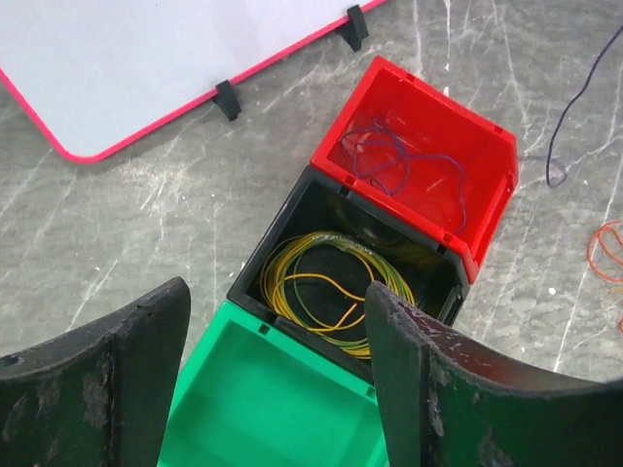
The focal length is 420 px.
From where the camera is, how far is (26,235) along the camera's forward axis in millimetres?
352

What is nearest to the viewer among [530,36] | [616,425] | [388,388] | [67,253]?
[616,425]

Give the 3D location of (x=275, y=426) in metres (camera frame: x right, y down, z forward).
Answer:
(-0.030, 0.163, 0.352)

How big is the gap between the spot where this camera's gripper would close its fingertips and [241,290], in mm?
153

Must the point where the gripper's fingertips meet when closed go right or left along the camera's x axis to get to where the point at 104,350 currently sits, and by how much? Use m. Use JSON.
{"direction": "left", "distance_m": 0.029}

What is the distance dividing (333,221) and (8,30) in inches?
11.59

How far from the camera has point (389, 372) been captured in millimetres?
113

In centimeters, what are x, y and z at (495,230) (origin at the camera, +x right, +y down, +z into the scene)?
(16.9, -0.3, 39.2)

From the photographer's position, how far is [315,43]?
17.40 inches

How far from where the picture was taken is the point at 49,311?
342 millimetres

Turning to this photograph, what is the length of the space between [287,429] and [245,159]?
24.6 cm

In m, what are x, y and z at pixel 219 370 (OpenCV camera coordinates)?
(-0.078, 0.116, 0.353)

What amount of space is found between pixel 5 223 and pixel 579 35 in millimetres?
647

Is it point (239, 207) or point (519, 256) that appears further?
point (519, 256)

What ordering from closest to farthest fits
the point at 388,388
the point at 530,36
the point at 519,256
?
the point at 388,388 < the point at 519,256 < the point at 530,36

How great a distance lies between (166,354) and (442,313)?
284 millimetres

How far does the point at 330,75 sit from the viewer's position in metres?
0.44

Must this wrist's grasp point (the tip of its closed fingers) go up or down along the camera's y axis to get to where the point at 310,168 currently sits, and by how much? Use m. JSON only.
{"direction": "up", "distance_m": 0.068}

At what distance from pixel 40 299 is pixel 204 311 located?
138 millimetres

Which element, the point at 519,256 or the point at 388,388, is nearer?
the point at 388,388

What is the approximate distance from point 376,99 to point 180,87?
0.18 meters

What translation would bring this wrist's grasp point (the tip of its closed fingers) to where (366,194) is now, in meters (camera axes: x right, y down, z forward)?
(0.055, -0.049, 0.180)

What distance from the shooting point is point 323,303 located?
38.0 centimetres

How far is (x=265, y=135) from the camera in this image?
1.346 feet

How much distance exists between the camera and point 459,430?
0.220ft

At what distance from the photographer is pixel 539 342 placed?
41.6 cm
